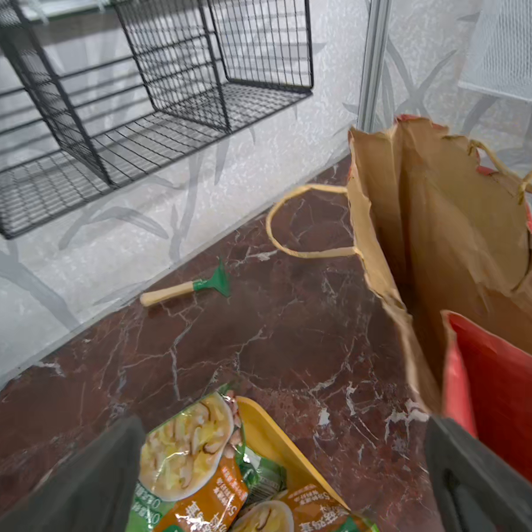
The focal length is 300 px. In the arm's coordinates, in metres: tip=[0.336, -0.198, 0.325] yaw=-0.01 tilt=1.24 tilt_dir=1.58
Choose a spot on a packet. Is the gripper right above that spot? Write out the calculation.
Packet: pixel (303, 510)
Going straight down, the gripper lands at: (298, 520)
Error right in the picture ≈ 0.004 m
Error up in the picture ≈ 0.006 m
Picture right, in the arm's axes = (cos(yaw), sin(yaw)) = (cos(-0.01), sin(-0.01)) = (1.000, -0.010)
Picture up, in the arm's axes = (-sin(yaw), cos(yaw)) = (0.010, 1.000)
Move = error right * picture right + error up * picture up = 0.004 * (1.000, -0.010) + 0.006 * (0.010, 1.000) = (0.004, 0.006) m
Goal = tip + move = (0.336, -0.198) + (0.004, 0.006) = (0.340, -0.192) m
Distance to move = sqrt(0.004^2 + 0.006^2) = 0.007 m
Lined up (within 0.02 m)? 0.007 < 0.02, so yes
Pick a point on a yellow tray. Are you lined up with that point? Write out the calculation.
Yellow tray: pixel (267, 438)
Going straight down, the gripper lands at: (298, 520)
Error right in the picture ≈ -0.035 m
Error up in the picture ≈ 0.078 m
Picture right, in the arm's axes = (cos(yaw), sin(yaw)) = (cos(-0.01), sin(-0.01)) = (1.000, -0.010)
Picture up, in the arm's axes = (-sin(yaw), cos(yaw)) = (0.010, 1.000)
Move = error right * picture right + error up * picture up = -0.035 * (1.000, -0.010) + 0.078 * (0.010, 1.000) = (-0.034, 0.078) m
Goal = tip + move = (0.336, -0.198) + (-0.034, 0.078) = (0.302, -0.120) m
Distance to move = sqrt((-0.034)^2 + 0.078^2) = 0.085 m
Lined up (within 0.02 m)? 0.085 >= 0.02, so no
